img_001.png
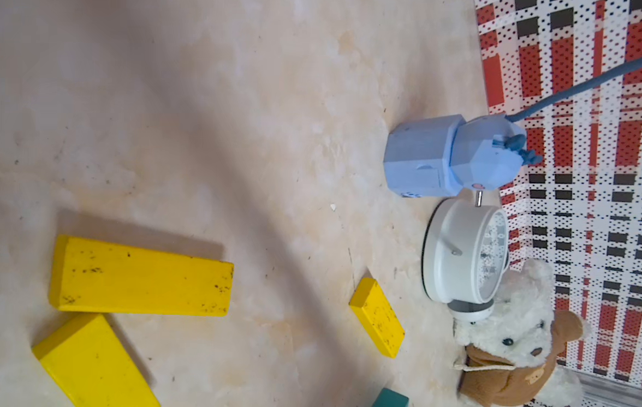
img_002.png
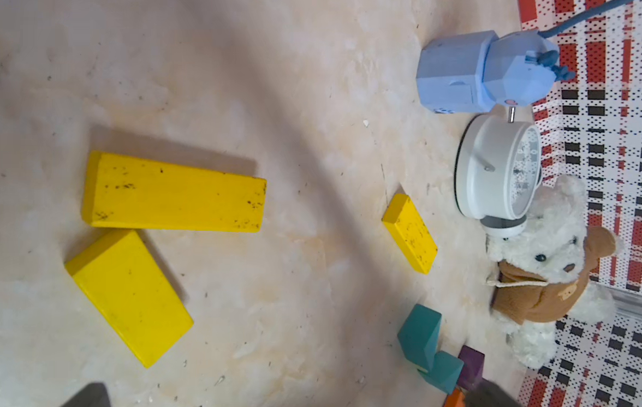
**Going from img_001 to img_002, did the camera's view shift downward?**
yes

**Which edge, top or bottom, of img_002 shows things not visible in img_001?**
bottom

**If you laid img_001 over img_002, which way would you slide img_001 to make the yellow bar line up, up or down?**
up

